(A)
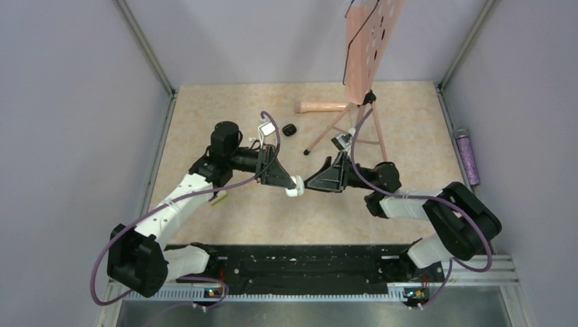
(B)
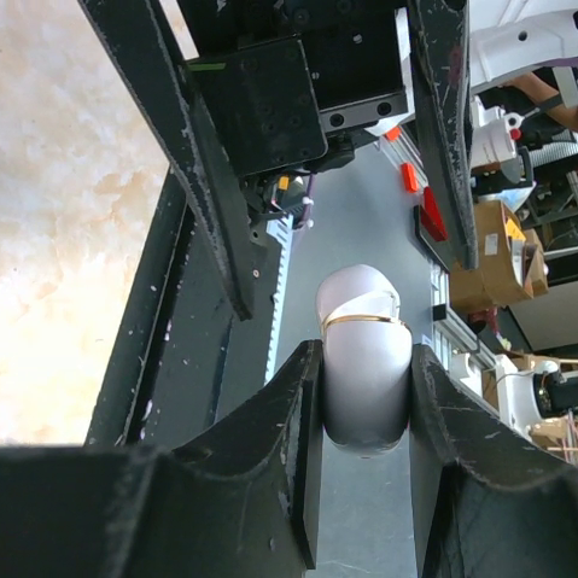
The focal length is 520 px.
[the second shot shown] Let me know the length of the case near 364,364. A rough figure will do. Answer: 5 centimeters
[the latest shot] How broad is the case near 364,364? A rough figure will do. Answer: 2 centimeters
